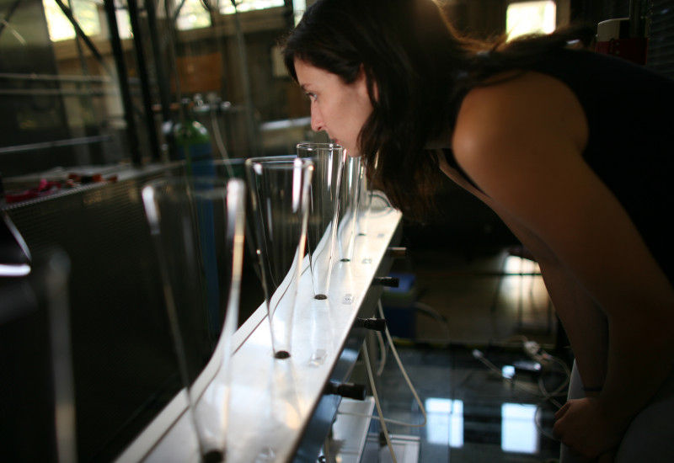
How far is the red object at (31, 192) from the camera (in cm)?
176.7
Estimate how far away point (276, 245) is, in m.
0.62
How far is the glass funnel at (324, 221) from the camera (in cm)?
80.7
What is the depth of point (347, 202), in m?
1.05
